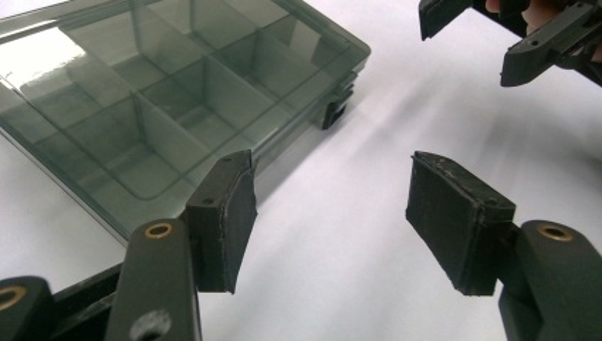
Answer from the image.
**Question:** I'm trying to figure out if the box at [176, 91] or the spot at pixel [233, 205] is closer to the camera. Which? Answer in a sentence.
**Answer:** Of the box at [176, 91] and the spot at pixel [233, 205], the lower depth value goes to the spot at pixel [233, 205].

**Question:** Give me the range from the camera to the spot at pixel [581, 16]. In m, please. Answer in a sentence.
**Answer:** The spot at pixel [581, 16] is at a depth of 0.145 m.

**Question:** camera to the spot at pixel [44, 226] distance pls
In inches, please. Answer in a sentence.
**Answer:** Seen from the camera, the spot at pixel [44, 226] lies at a depth of 5.7 in.

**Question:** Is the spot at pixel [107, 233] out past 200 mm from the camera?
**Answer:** Nope.

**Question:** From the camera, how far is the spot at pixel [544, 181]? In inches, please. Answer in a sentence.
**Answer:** From the lens, the spot at pixel [544, 181] is about 10.8 in away.

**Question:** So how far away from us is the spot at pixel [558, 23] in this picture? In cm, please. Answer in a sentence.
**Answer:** In this image, the depth of the spot at pixel [558, 23] is roughly 14.9 cm.

